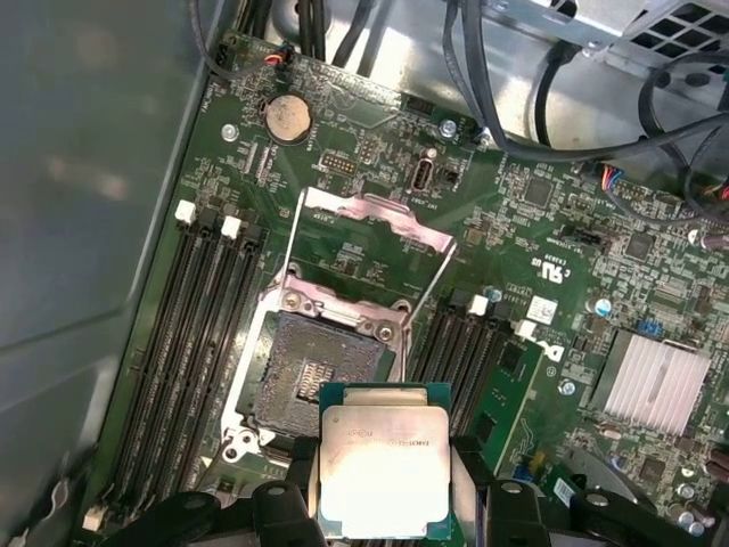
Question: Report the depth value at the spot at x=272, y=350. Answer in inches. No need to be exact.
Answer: about 8 inches

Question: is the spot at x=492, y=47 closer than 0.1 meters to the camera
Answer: no

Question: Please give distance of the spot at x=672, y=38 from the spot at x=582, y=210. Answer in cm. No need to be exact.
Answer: about 9 centimeters

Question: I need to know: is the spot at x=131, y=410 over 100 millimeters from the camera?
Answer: yes

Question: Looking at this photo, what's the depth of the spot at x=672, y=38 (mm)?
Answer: about 205 millimeters

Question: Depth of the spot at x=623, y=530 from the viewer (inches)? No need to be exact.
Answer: about 4 inches

